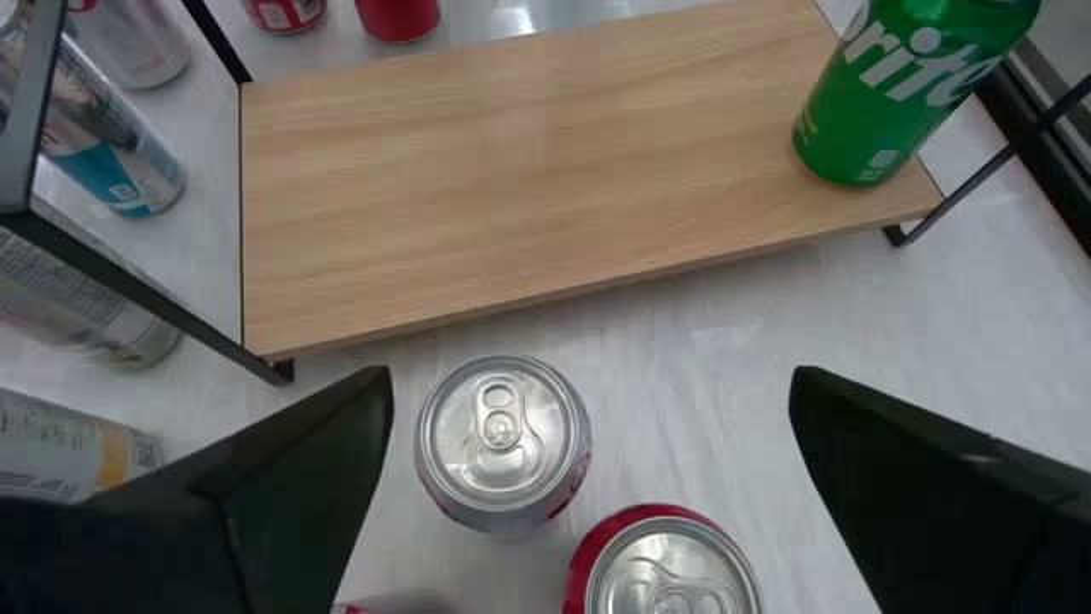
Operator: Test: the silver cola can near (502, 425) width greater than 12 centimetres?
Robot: no
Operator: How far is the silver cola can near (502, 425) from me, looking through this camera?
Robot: ~18.9 centimetres
